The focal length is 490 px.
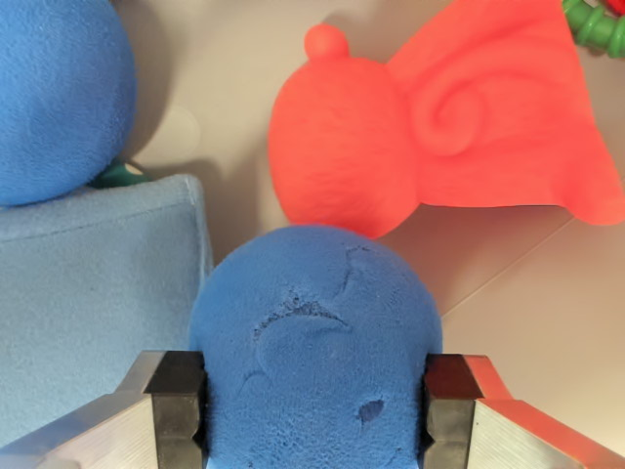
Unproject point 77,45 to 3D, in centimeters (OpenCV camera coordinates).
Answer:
(-5.1, -4.0, 10.4)

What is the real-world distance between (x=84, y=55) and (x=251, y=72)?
0.052 meters

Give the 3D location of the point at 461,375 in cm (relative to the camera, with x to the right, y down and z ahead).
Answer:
(2.8, 2.7, 9.8)

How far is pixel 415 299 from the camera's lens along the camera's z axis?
0.105 metres

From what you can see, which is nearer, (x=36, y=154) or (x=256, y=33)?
(x=36, y=154)

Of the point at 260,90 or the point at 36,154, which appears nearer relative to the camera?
the point at 36,154

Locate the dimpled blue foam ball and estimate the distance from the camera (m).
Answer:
(314,353), 0.092 m

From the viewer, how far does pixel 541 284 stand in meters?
0.132

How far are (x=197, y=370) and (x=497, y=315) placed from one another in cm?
8.2

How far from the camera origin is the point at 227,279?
10.3 centimetres

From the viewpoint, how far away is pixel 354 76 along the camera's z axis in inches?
4.77

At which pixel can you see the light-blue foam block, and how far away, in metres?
(93, 293), 0.120 metres

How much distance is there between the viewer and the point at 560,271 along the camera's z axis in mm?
130

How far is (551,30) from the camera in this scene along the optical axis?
104 millimetres

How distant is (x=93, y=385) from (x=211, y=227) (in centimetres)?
6.0

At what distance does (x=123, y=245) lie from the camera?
124 millimetres

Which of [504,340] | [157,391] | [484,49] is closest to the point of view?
[157,391]

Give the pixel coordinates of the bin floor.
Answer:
(547, 322)

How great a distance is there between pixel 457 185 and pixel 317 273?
1.72 inches

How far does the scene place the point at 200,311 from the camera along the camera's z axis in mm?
104
